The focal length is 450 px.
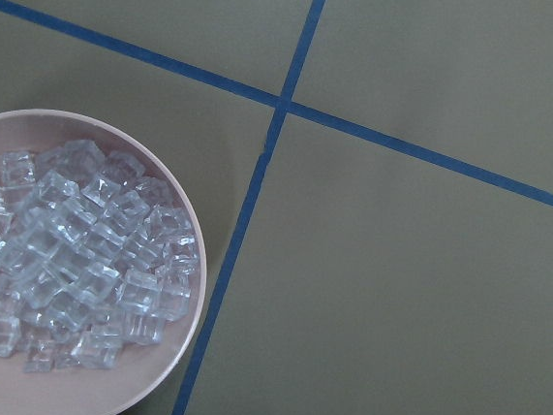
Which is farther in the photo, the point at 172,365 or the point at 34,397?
the point at 34,397

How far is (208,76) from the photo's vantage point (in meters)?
0.372

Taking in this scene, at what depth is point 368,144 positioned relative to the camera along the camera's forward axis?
38.2 cm

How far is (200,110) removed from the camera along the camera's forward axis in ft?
1.225

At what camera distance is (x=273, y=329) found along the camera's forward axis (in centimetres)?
38.9

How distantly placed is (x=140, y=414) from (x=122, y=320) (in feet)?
0.367

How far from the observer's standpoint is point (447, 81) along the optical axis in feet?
1.253

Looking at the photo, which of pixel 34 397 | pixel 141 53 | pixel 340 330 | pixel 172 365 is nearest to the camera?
pixel 172 365

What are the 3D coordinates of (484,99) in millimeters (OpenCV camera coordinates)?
(181, -94, 385)

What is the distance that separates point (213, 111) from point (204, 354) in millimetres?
207

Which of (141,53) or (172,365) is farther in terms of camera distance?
(141,53)

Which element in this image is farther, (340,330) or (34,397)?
(340,330)

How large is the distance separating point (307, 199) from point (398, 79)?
12.8 cm

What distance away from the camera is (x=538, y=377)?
1.325ft

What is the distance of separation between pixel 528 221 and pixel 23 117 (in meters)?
0.402

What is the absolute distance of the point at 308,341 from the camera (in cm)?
39.1

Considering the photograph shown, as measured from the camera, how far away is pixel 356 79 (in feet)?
1.241

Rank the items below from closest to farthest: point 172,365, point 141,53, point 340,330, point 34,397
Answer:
point 172,365
point 34,397
point 141,53
point 340,330

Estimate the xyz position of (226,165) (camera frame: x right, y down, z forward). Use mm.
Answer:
(-42, -36, 378)

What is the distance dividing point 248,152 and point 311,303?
14.0 centimetres

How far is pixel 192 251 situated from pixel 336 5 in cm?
23.6

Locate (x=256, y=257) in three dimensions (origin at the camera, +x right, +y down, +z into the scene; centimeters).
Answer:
(-1.7, 4.3, 38.4)

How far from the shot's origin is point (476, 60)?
382 mm
